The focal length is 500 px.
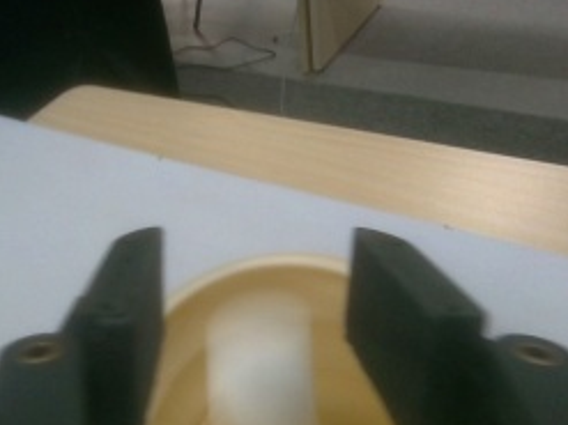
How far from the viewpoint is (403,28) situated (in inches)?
76.88

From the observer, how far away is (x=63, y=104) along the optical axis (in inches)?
18.98

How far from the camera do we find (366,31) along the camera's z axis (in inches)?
77.80

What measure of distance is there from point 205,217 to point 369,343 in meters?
0.228

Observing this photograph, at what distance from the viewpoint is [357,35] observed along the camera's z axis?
195.5cm

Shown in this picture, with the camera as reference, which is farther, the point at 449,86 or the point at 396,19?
the point at 396,19

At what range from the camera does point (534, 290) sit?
25.4cm

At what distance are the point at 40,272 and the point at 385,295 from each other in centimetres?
26.1

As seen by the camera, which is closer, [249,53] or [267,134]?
[267,134]

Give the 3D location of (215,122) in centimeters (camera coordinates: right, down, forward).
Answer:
(-6.0, -7.7, 42.7)

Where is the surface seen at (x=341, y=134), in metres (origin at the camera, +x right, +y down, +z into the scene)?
(0.042, -0.060, 0.397)

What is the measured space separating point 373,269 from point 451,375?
23mm

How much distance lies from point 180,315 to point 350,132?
284 mm

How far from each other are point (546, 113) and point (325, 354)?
1538 millimetres

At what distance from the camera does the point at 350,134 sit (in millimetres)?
395

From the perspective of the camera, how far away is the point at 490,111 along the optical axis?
1.533m

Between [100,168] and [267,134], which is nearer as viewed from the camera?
[100,168]

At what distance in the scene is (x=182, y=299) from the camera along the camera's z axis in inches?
5.58

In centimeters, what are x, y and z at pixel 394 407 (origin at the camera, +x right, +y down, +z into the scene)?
(1.8, 3.2, 8.5)

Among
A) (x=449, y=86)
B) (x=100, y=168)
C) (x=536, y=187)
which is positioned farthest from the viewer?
(x=449, y=86)

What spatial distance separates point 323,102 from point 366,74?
0.207 m

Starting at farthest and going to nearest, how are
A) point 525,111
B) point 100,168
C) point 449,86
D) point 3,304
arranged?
point 449,86
point 525,111
point 100,168
point 3,304

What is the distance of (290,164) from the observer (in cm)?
37.4
